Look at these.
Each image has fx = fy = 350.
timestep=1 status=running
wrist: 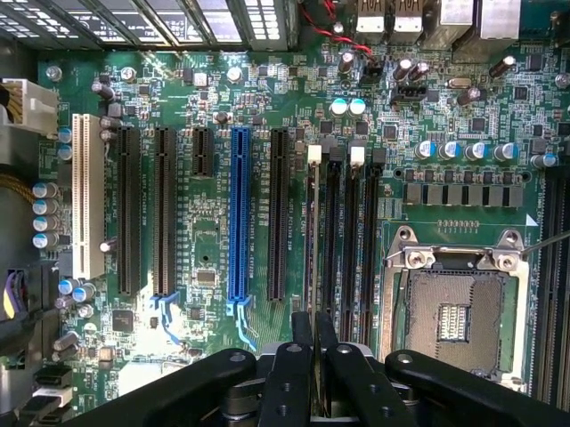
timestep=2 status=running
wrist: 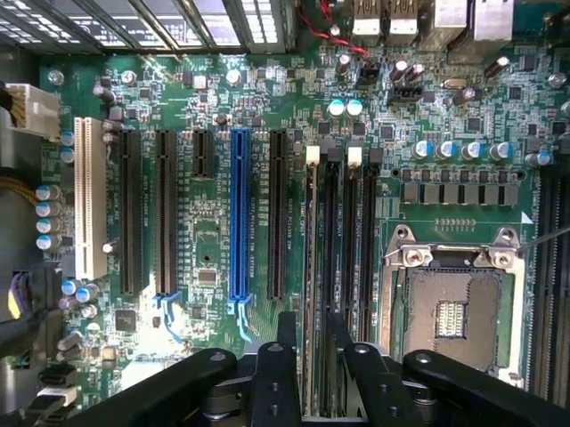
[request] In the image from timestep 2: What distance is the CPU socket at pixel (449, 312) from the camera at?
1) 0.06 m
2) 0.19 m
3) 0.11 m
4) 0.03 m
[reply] 2)
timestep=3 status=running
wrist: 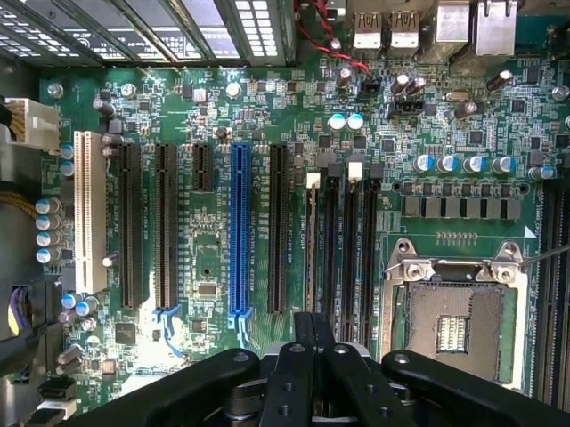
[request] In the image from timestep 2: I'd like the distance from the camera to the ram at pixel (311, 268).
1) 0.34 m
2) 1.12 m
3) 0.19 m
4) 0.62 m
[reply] 3)
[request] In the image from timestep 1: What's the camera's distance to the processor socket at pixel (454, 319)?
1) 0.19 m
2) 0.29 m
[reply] 1)
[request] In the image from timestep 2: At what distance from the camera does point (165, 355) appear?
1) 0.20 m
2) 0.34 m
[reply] 1)
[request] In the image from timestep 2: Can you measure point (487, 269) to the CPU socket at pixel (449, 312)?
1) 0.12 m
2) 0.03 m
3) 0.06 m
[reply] 2)
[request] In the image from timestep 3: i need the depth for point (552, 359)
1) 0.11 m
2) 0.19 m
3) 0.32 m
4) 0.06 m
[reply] 2)
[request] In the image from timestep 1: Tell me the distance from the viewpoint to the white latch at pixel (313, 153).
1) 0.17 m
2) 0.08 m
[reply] 1)
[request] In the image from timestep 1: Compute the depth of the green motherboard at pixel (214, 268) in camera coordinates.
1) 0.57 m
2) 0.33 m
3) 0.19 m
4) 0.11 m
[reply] 3)
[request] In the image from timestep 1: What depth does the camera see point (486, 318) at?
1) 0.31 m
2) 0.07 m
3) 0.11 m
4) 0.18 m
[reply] 4)
